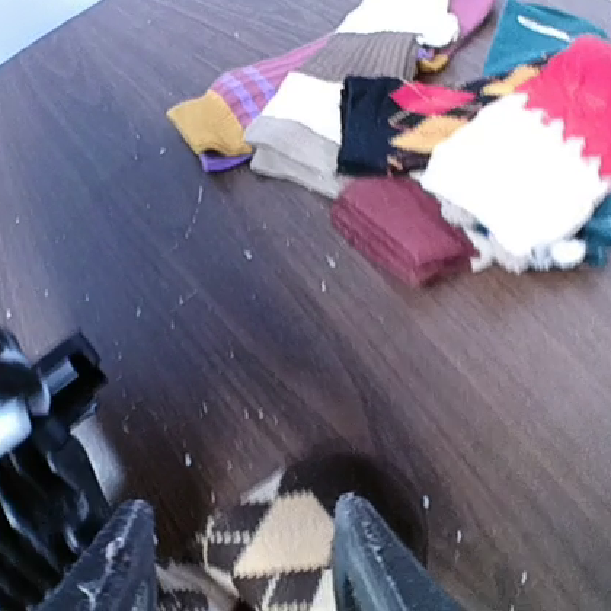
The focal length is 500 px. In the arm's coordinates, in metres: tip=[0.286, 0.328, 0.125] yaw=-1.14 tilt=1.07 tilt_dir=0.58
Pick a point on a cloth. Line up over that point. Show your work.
Cloth: at (392, 221)
Going straight down, the gripper lands at: (310, 543)
Gap right in the image ≈ 0.055 m
Gap up in the image ≈ 0.148 m
Image right, in the arm's axes = (cos(yaw), sin(yaw)) = (cos(-1.14), sin(-1.14)) = (0.418, -0.909)
Image up, in the arm's axes = (-sin(yaw), cos(yaw)) = (0.909, 0.418)
Move = gap right × image right + gap up × image up = 0.055 × (0.418, -0.909) + 0.148 × (0.909, 0.418) = (0.158, 0.012) m
Target = tip + move = (0.286, 0.328) + (0.158, 0.012) = (0.444, 0.340) m
Distance to move = √(0.158² + 0.012²) = 0.158 m
Already lined up (within 0.02 m)? 0.158 ≥ 0.02, so no
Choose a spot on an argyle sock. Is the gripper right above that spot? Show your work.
Argyle sock: at (265, 546)
Going straight down, the gripper lands at: (310, 543)
Gap right in the image ≈ -0.017 m
Gap up in the image ≈ 0.000 m
Image right, in the arm's axes = (cos(yaw), sin(yaw)) = (cos(-1.14), sin(-1.14)) = (0.418, -0.909)
Image up, in the arm's axes = (-sin(yaw), cos(yaw)) = (0.909, 0.418)
Move = gap right × image right + gap up × image up = -0.017 × (0.418, -0.909) + 0.000 × (0.909, 0.418) = (-0.007, 0.015) m
Target = tip + move = (0.286, 0.328) + (-0.007, 0.015) = (0.279, 0.343) m
Distance to move = √((-0.007)² + 0.015²) = 0.017 m
Lined up (within 0.02 m)? 0.017 < 0.02, so yes
